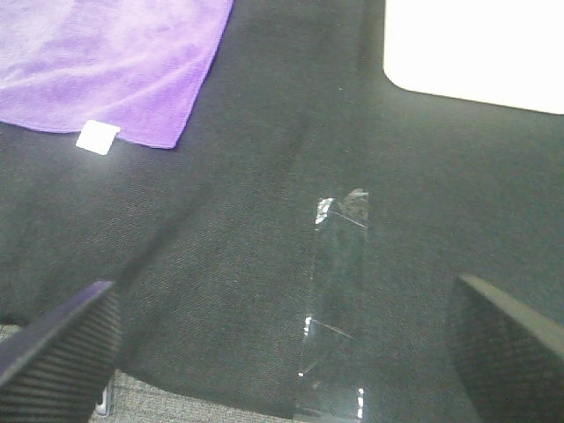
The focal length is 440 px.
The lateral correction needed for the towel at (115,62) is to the left.
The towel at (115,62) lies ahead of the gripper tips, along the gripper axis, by 38.4 cm.
